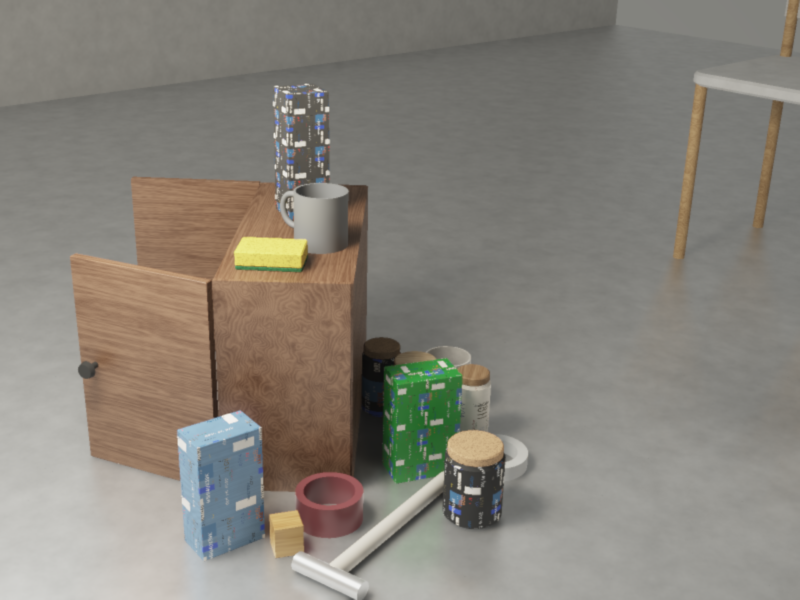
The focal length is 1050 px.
**dist the box at (300,138) to the spot at pixel (701,170) (feet)? Number only.**
7

**Please verify whether the lens is less than 8ft from the box at (300,138). Write 1 for yes and 0 for no.**
1

**Identify the one closer to the camera: the sponge at (271,254) or the jar at (373,372).**
sponge

